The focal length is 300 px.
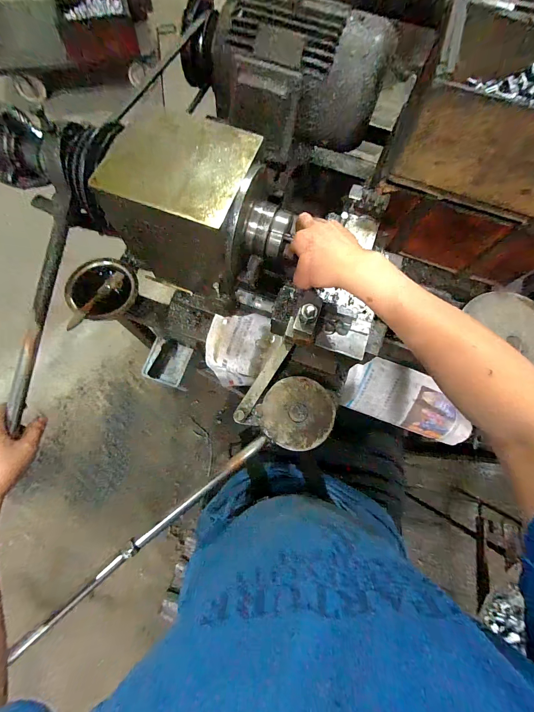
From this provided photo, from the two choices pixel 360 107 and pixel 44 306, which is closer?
pixel 44 306

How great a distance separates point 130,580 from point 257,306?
3.604 feet

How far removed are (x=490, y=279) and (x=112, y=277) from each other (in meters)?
0.806

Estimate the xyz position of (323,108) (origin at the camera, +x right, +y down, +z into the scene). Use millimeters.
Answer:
(97, -435, 507)

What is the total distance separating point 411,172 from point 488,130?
0.103 metres

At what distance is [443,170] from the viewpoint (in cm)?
46.7

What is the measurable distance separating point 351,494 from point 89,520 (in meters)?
1.111

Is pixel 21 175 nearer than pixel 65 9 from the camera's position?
Yes

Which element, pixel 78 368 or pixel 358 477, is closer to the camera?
pixel 358 477

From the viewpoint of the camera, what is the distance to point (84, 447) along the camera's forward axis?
1242mm

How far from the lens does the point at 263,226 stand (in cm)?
39.7

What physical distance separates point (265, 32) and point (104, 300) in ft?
1.807

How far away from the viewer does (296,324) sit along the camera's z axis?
1.219ft

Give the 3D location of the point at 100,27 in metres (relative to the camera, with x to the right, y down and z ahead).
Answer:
(-0.908, -1.791, 1.539)

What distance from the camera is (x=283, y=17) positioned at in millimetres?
470

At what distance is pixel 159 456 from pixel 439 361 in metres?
1.240

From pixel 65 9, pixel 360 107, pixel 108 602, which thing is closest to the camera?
pixel 360 107

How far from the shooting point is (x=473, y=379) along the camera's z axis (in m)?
0.255

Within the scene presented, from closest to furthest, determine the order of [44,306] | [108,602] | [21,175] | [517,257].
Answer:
1. [44,306]
2. [21,175]
3. [517,257]
4. [108,602]

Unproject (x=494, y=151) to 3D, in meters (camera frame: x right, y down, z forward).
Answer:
(0.332, -0.299, 0.429)

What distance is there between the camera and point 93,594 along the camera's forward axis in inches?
37.86

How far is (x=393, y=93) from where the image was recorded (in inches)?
34.66

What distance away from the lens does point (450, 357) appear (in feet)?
0.868
